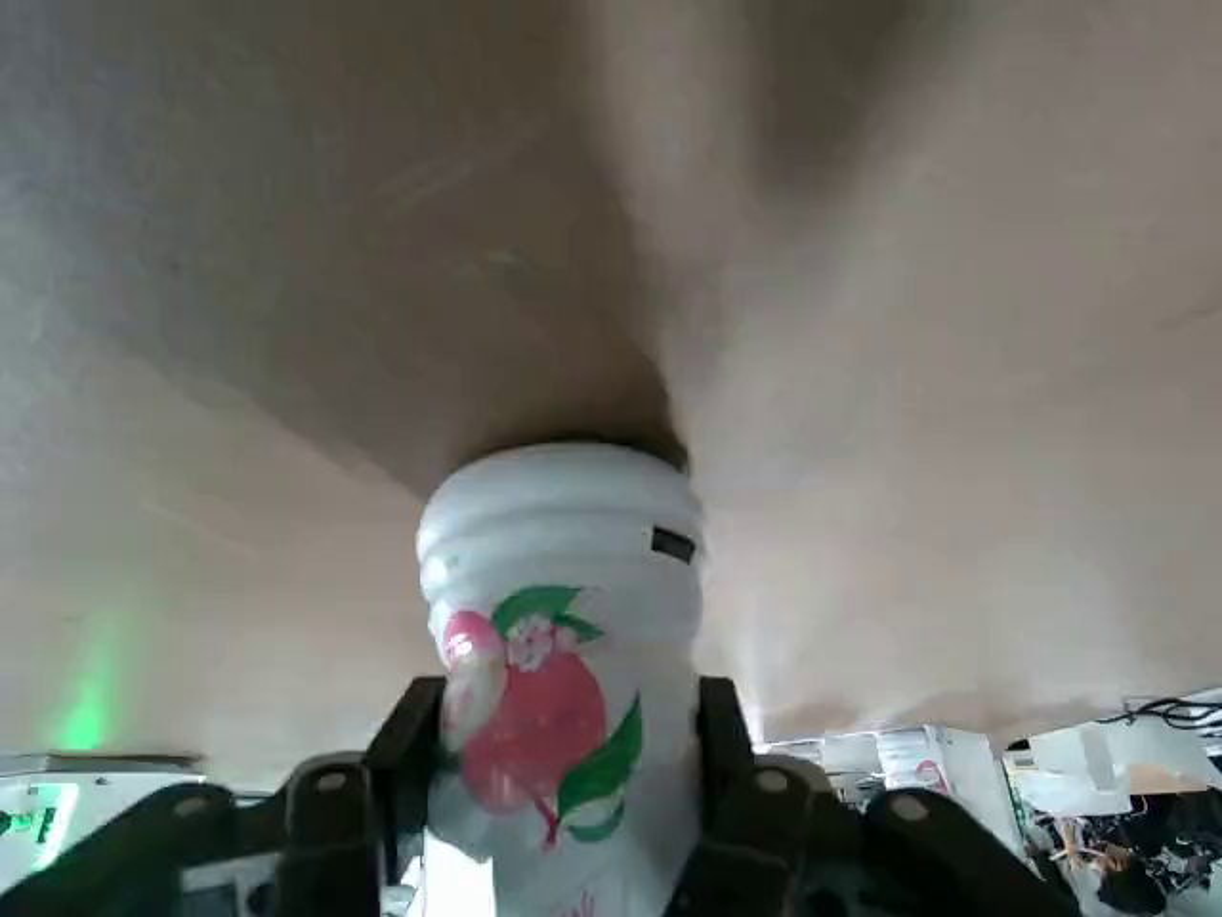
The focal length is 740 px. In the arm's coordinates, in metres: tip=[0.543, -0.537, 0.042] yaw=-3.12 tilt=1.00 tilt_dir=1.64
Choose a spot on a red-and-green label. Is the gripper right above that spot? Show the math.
Red-and-green label: pixel (556, 700)
Where the gripper would land: (566, 499)
Gap right in the picture: about -0.001 m
Gap up in the picture: about 0.037 m (measured in the arm's xy plane; from this camera angle, the point appears below the landing spot)
Picture right, in the arm's axes = (cos(yaw), sin(yaw)) = (cos(-3.12), sin(-3.12)) = (-1.000, -0.022)
Picture up, in the arm's axes = (-sin(yaw), cos(yaw)) = (0.022, -1.000)
Move = gap right * picture right + gap up * picture up = -0.001 * (-1.000, -0.022) + 0.037 * (0.022, -1.000) = (0.002, -0.037) m
New position = tip + move = (0.543, -0.537) + (0.002, -0.037) = (0.545, -0.574) m
Length of the move = sqrt(0.002^2 + (-0.037)^2) = 0.037 m
Lined up (within 0.02 m)? 0.037 >= 0.02, so no
